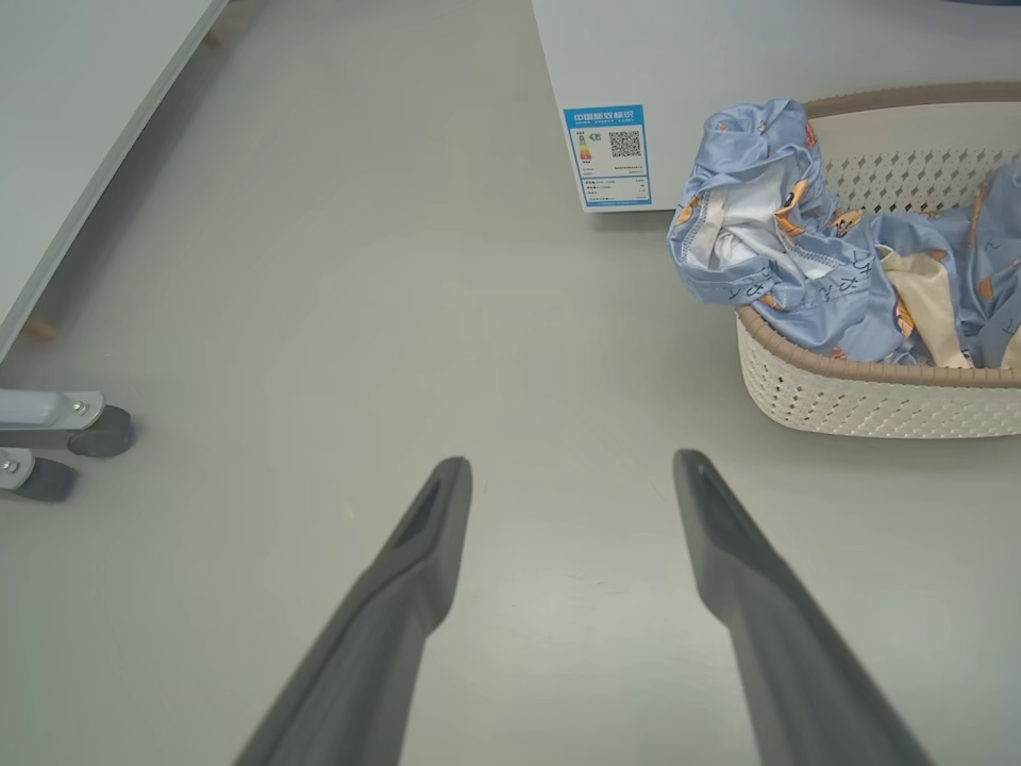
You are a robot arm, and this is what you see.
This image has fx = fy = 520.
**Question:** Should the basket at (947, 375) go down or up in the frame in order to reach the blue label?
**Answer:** up

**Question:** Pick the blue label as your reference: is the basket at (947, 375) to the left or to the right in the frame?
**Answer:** right

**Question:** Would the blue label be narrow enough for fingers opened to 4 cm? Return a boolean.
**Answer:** false

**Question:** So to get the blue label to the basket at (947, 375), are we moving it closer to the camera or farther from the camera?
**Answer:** closer

